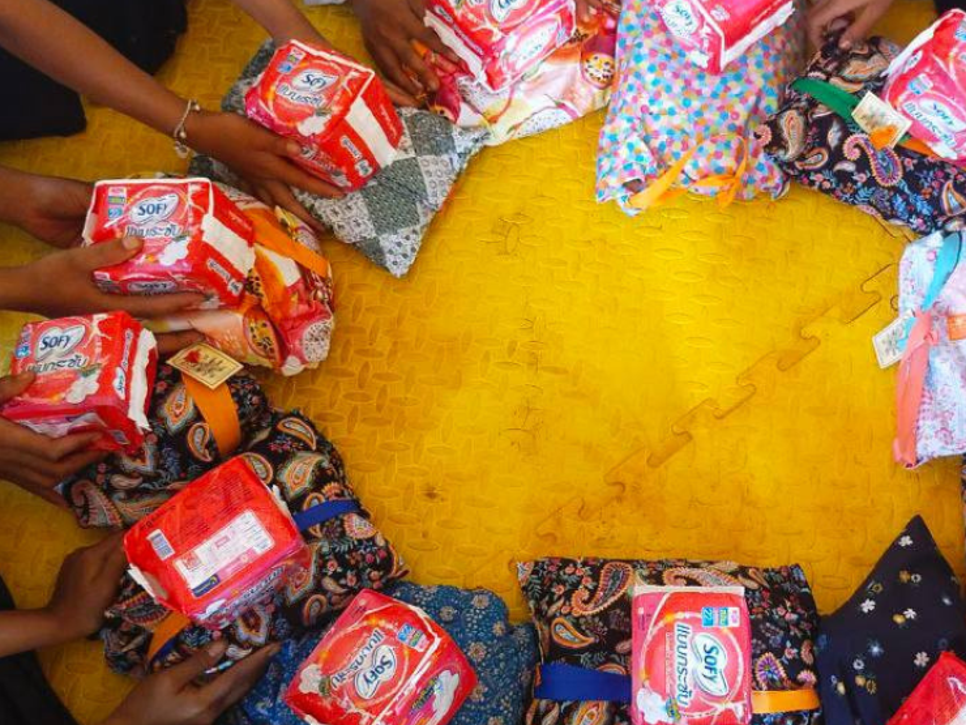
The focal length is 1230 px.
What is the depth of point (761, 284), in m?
1.231
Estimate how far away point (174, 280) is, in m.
1.013
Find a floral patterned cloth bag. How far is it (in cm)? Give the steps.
Pixel: (605, 665)
Edges: (541, 665), (815, 673)
Size in the image = sqrt((815 - 541)**2 + (673 - 665)**2) = 274 px
Physical size ~ 23.1 cm
Distance from the camera = focal length * physical size / size in the image = 1230 * 23.1 / 274 = 103.7 cm
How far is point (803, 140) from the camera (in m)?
1.196
